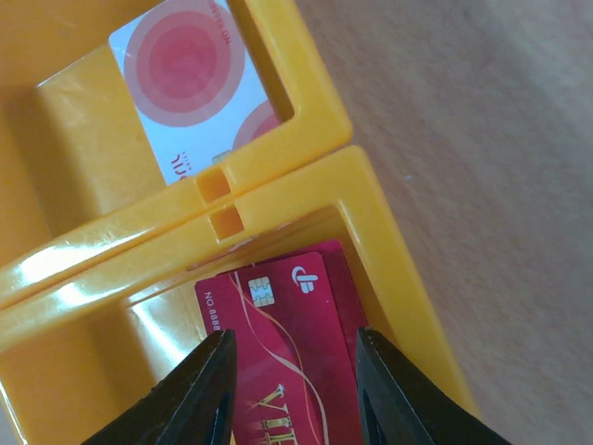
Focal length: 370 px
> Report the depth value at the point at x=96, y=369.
16.7 cm
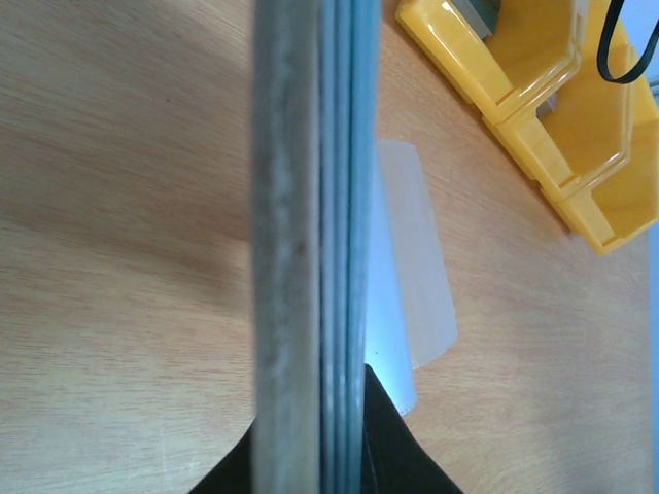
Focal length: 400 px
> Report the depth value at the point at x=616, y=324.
55.0 cm
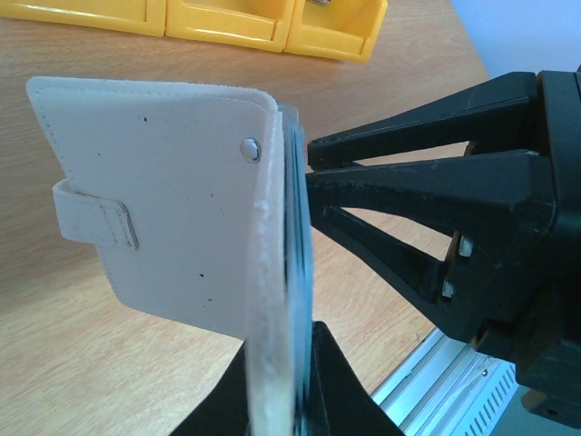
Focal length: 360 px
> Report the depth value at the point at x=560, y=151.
8.7 cm
